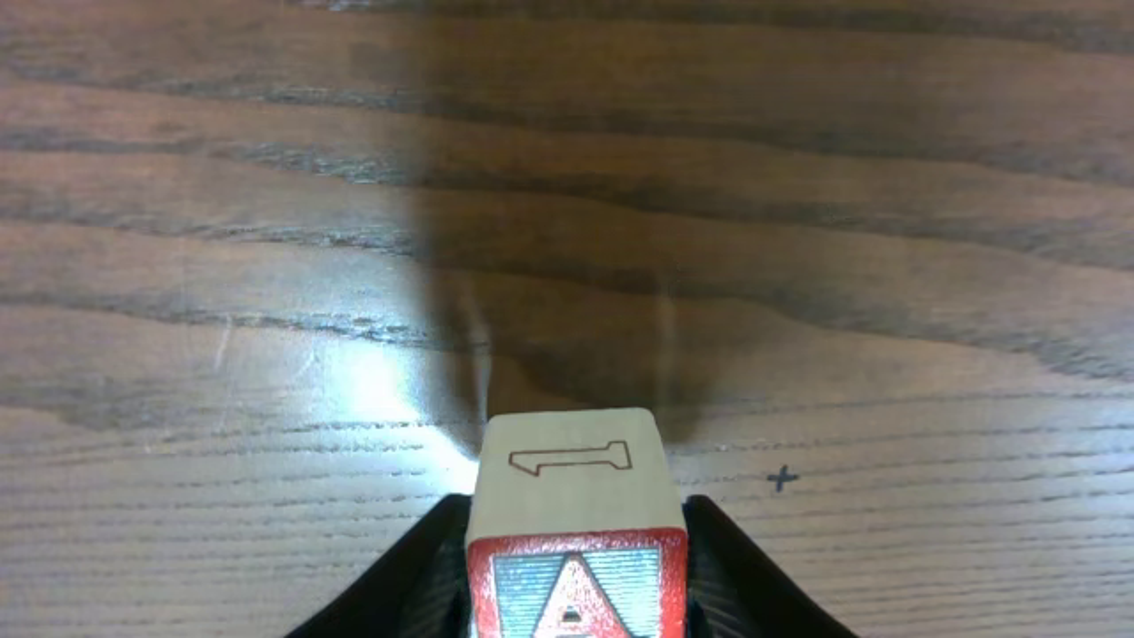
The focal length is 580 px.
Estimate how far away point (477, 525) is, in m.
0.076
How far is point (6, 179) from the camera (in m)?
0.083
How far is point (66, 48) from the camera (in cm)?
7.7
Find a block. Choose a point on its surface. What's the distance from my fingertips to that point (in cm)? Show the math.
Where the fingertips would meet: pixel (565, 522), depth ≈ 9.5 cm
Block: pixel (576, 539), depth ≈ 7.5 cm
Ahead = object depth - fingertip depth = 7.5 - 9.5 = -2.0 cm
Right of the fingertips ≈ 0.2 cm
Down from the fingertips ≈ -0.5 cm
Total distance = sqrt(ahead^2 + right^2 + down^2) = sqrt((-2.0)^2 + 0.2^2 + (-0.5)^2) = 2.1 cm
